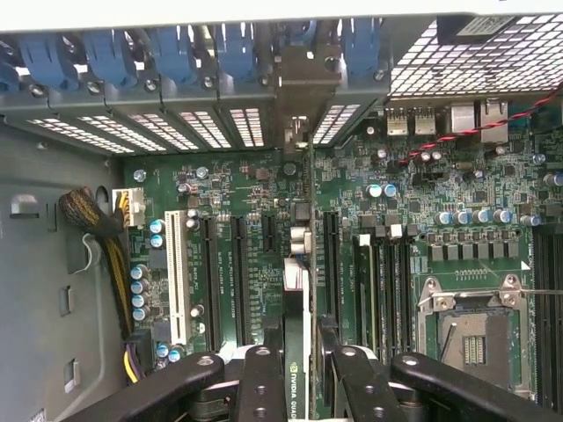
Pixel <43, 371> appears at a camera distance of 15.5 cm.
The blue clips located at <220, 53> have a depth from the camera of 10.8 cm.
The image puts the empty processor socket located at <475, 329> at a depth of 23.4 cm.
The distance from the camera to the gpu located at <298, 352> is 13.6 cm.
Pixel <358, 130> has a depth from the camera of 23.2 cm.
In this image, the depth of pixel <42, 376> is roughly 15.5 cm.
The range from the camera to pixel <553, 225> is 22.1 cm.
